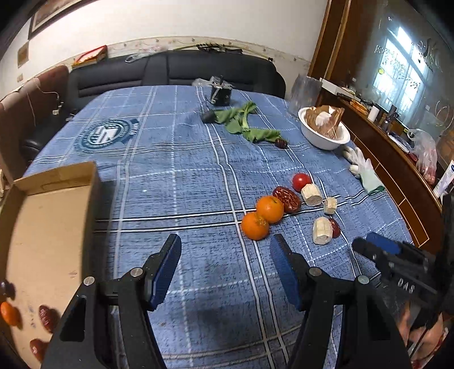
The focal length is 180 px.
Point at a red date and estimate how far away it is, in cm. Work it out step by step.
Position in the image: (287, 196)
Endpoints: (278, 186), (297, 212)
Apparent size = sqrt((297 - 278)^2 + (212 - 186)^2) = 32 px
Real size: about 4.4 cm
Distance from the camera = focal length * real size / apparent size = 180 * 4.4 / 32 = 24.8 cm
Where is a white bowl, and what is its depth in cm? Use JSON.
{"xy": [323, 133], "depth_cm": 36.2}
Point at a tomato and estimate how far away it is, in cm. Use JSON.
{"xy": [301, 178], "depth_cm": 25.5}
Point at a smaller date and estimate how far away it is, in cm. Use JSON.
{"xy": [335, 228], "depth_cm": 20.9}
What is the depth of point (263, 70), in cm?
106.0
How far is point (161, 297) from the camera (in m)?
0.072
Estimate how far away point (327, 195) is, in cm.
26.9
